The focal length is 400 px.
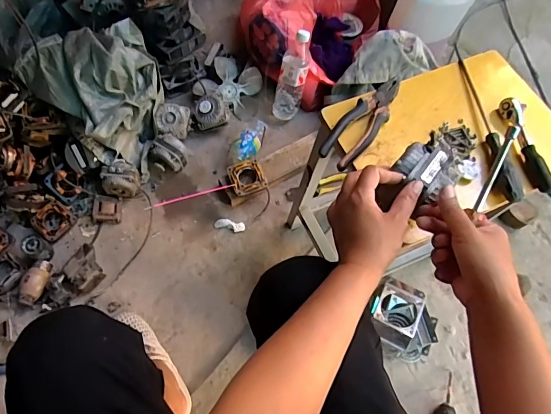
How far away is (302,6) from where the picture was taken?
40.10 inches

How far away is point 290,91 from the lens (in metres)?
1.044

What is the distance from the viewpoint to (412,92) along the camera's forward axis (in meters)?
0.620

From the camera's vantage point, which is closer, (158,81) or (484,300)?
(484,300)

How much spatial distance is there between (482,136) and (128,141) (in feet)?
2.448

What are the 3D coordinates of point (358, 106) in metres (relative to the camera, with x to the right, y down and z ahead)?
(0.119, -0.145, 0.590)

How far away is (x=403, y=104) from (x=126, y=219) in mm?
677

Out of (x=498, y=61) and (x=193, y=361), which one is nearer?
(x=498, y=61)

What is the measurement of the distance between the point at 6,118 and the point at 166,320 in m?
0.578

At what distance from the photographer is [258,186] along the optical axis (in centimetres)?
95.0

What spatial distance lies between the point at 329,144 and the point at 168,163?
20.80 inches

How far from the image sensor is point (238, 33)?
1.163 metres

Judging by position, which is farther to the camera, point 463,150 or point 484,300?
point 463,150

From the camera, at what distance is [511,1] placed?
1.370 m

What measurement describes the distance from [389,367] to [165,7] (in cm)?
98.1

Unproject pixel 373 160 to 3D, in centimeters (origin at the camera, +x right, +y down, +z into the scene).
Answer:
(13.7, -6.6, 57.9)

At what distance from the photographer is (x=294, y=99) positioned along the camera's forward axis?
3.468 feet

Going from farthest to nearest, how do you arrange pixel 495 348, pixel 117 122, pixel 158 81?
pixel 158 81, pixel 117 122, pixel 495 348

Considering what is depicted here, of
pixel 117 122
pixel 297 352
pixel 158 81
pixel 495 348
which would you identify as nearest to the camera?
pixel 297 352

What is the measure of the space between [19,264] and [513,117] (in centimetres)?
100.4

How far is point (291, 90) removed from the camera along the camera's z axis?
1041 millimetres

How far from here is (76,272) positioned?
0.844m

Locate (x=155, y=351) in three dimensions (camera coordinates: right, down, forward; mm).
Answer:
(-246, 296, 798)
